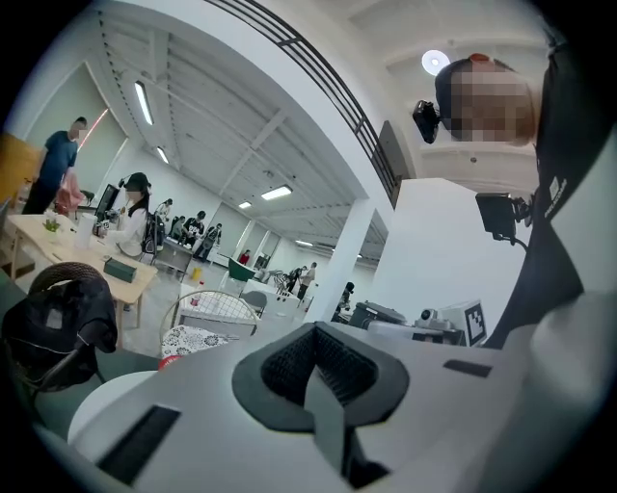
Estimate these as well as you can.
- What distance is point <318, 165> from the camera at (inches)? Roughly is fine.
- 79 in
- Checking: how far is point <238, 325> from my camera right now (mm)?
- 1081 mm
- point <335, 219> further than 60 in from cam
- Yes
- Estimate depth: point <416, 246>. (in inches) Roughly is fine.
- 79 in
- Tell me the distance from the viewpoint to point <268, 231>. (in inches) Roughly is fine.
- 214 in
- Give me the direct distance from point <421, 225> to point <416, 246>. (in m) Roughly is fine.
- 0.37 m
